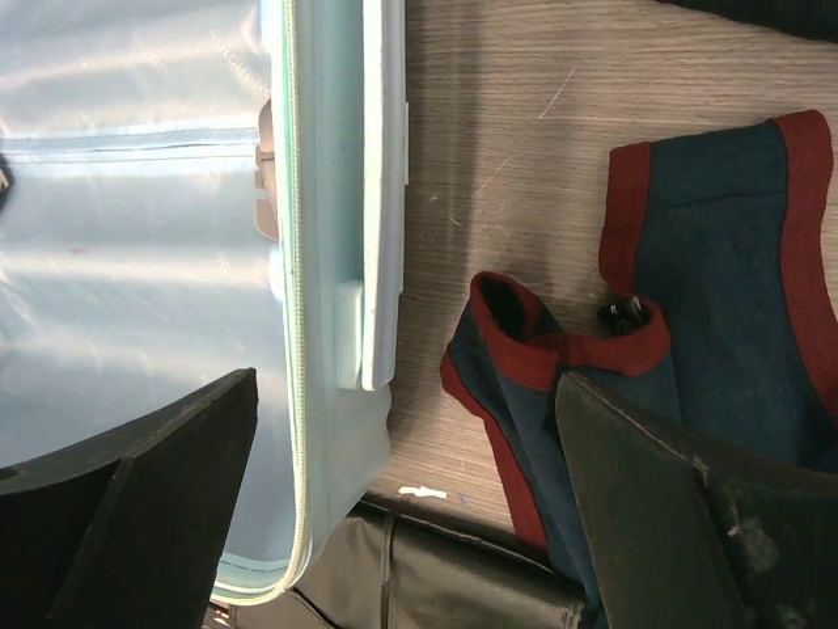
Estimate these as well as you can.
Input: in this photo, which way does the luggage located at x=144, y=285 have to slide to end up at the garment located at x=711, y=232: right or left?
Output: right
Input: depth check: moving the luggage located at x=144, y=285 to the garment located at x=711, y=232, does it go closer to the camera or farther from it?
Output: closer
